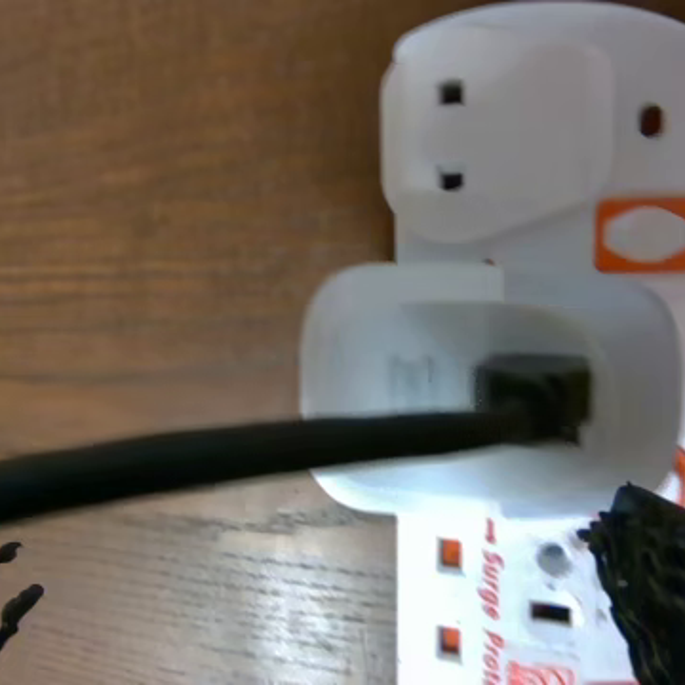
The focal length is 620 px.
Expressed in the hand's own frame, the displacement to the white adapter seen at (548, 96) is 5.8 cm right, 6.4 cm up and 6.7 cm forward.
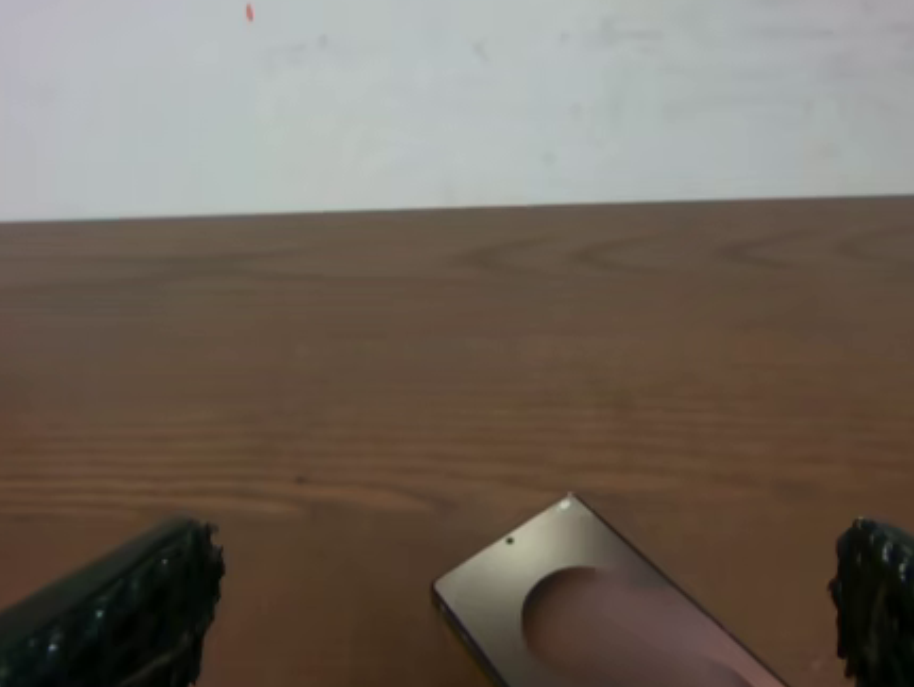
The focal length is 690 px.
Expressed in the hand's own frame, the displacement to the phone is 1.6 cm right, 14.5 cm down and 11.2 cm forward.
